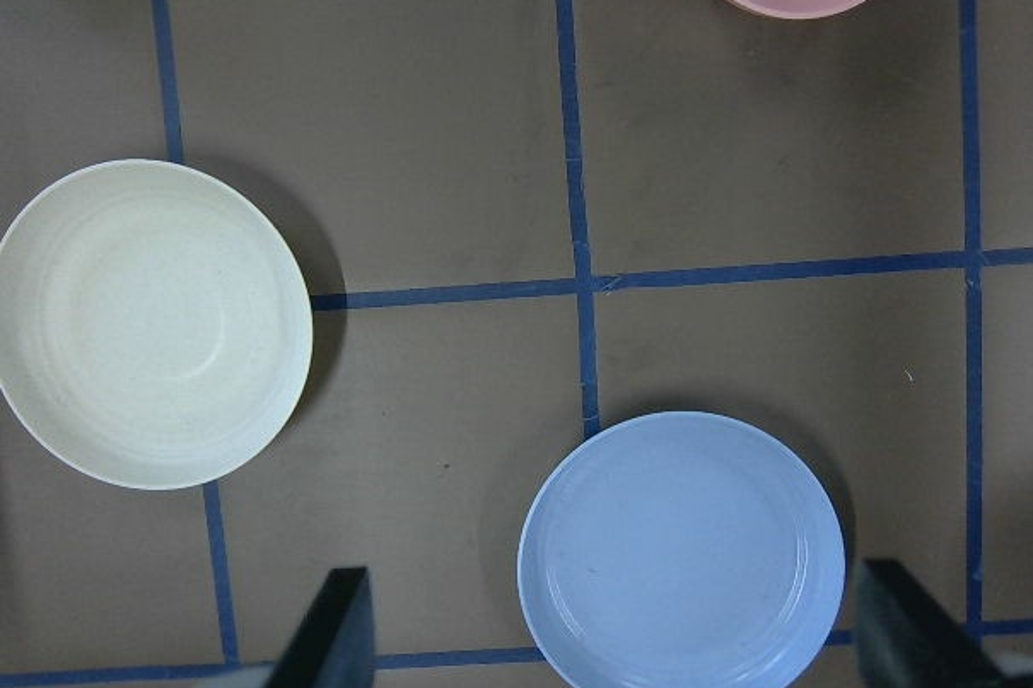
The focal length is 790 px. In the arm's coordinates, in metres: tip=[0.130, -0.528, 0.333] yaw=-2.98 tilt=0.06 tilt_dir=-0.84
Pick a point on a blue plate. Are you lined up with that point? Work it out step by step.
Blue plate: at (680, 567)
Where the gripper would land: (587, 363)
Gap right in the picture ≈ 0.058 m
Gap up in the picture ≈ -0.135 m
Picture right, in the arm's axes = (cos(yaw), sin(yaw)) = (cos(-2.98), sin(-2.98)) = (-0.987, -0.161)
Picture up, in the arm's axes = (-sin(yaw), cos(yaw)) = (0.161, -0.987)
Move = gap right × picture right + gap up × picture up = 0.058 × (-0.987, -0.161) + (-0.135) × (0.161, -0.987) = (-0.079, 0.124) m
Goal = tip + move = (0.130, -0.528) + (-0.079, 0.124) = (0.051, -0.404) m
Distance to move = √((-0.079)² + 0.124²) = 0.147 m
Lined up (within 0.02 m)? 0.147 ≥ 0.02, so no
